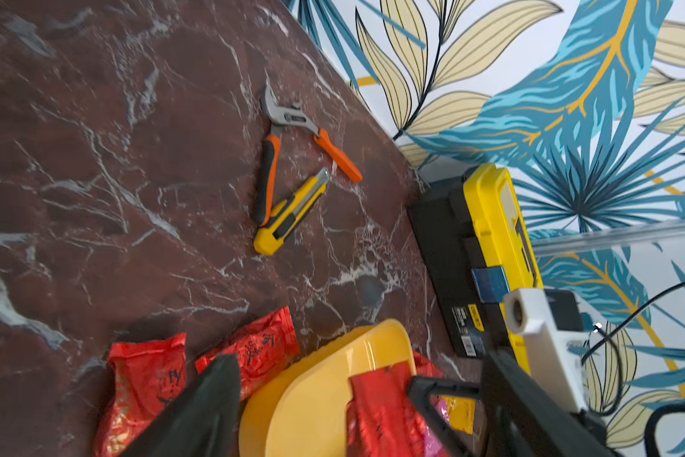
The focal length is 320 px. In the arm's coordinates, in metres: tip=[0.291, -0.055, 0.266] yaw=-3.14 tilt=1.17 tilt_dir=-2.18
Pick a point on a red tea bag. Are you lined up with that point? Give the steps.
Red tea bag: pixel (150, 365)
Where the gripper would land if lowered straight down: (83, 343)
Offset right in the picture ≈ 0.040 m
Offset up in the picture ≈ -0.016 m
Picture right, in the arm's axes = (cos(yaw), sin(yaw)) = (cos(-3.14), sin(-3.14)) = (-1.000, -0.002)
Picture up, in the arm's axes = (-sin(yaw), cos(yaw)) = (0.002, -1.000)
Move = offset right · picture right + offset up · picture up = 0.040 · (-1.000, -0.002) + (-0.016) · (0.002, -1.000) = (-0.040, 0.016) m
Target = tip + move = (0.291, -0.055) + (-0.040, 0.016) = (0.251, -0.039) m
Length of the move = √((-0.040)² + 0.016²) = 0.043 m
Lined up (within 0.02 m)? 0.043 ≥ 0.02, so no
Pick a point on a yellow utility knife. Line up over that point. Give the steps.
Yellow utility knife: pixel (289, 211)
Where the gripper would land if lowered straight down: (83, 343)
Offset right in the picture ≈ 0.162 m
Offset up in the picture ≈ 0.132 m
Picture right, in the arm's axes = (cos(yaw), sin(yaw)) = (cos(-3.14), sin(-3.14)) = (-1.000, -0.002)
Picture up, in the arm's axes = (-sin(yaw), cos(yaw)) = (0.002, -1.000)
Move = offset right · picture right + offset up · picture up = 0.162 · (-1.000, -0.002) + 0.132 · (0.002, -1.000) = (-0.162, -0.132) m
Target = tip + move = (0.291, -0.055) + (-0.162, -0.132) = (0.129, -0.187) m
Length of the move = √((-0.162)² + (-0.132)²) = 0.209 m
Lined up before moving (within 0.02 m)? 0.209 ≥ 0.02, so no
